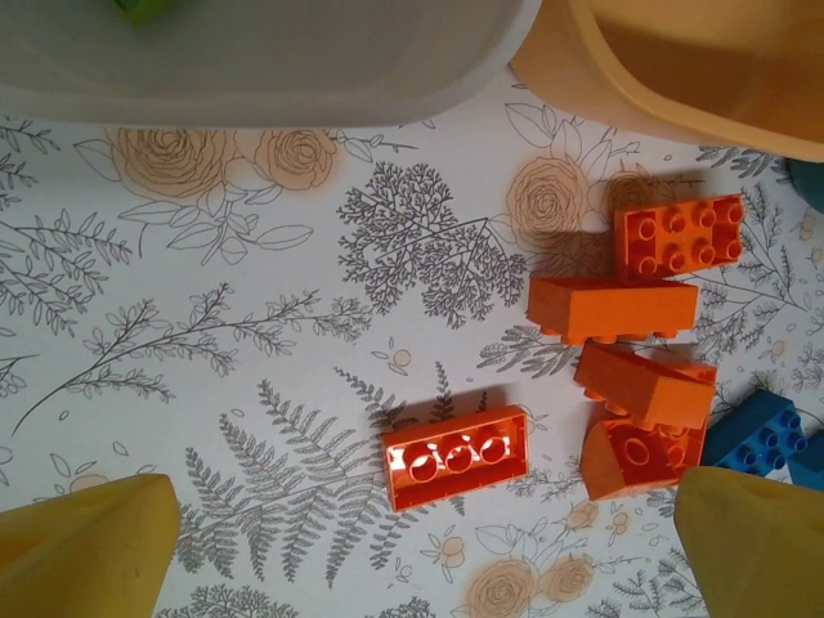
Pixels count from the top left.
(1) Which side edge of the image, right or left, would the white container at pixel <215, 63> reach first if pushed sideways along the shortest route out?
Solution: Left
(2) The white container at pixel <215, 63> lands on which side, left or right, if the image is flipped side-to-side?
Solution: Right
